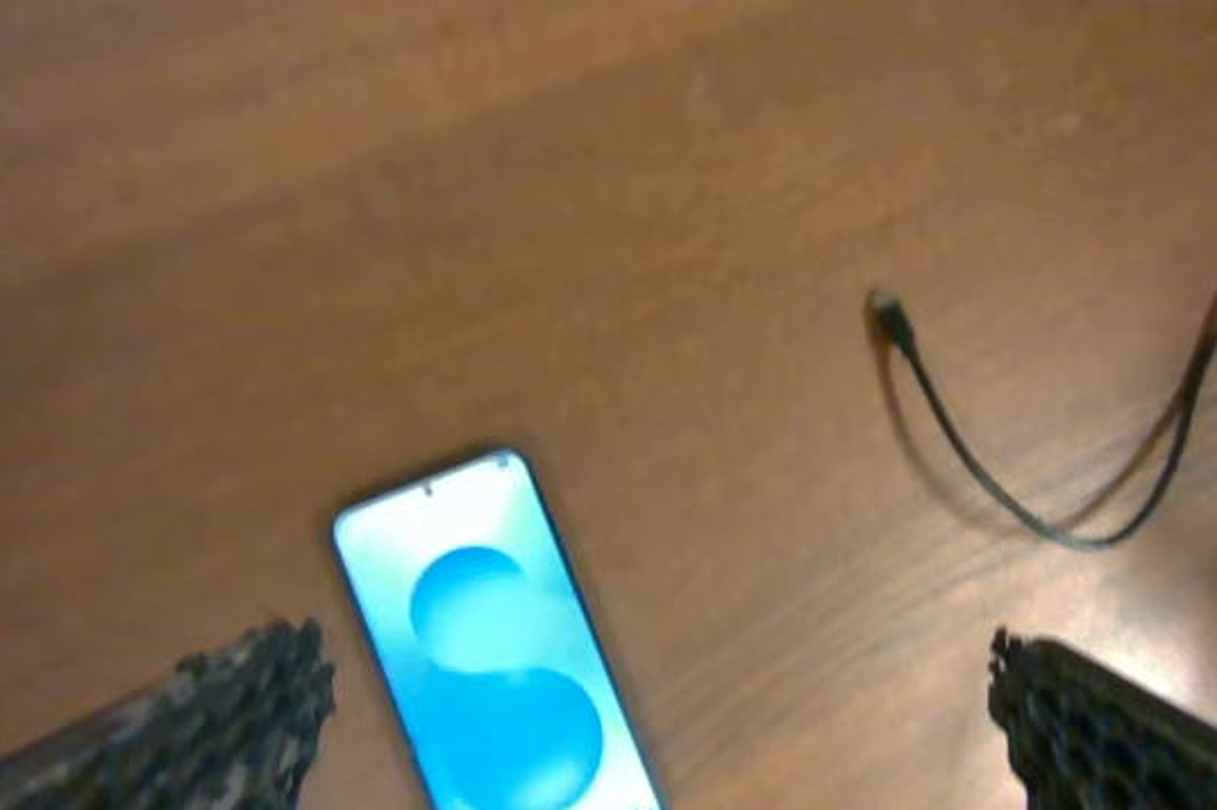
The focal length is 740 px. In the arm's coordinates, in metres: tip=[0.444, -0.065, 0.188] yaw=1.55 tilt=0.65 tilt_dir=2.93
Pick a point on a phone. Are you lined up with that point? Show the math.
Phone: pixel (450, 547)
Spot straight below the gripper: (598, 584)
Gap right in the picture ~ -0.055 m
Gap up in the picture ~ 0.013 m
Picture right, in the arm's axes = (cos(yaw), sin(yaw)) = (cos(1.55), sin(1.55)) = (0.021, 1.000)
Picture up, in the arm's axes = (-sin(yaw), cos(yaw)) = (-1.000, 0.021)
Move = gap right * picture right + gap up * picture up = -0.055 * (0.021, 1.000) + 0.013 * (-1.000, 0.021) = (-0.014, -0.055) m
Target = tip + move = (0.444, -0.065) + (-0.014, -0.055) = (0.430, -0.120) m
Distance to move = sqrt((-0.014)**2 + (-0.055)**2) = 0.057 m
Lined up (within 0.02 m)? 0.057 >= 0.02, so no
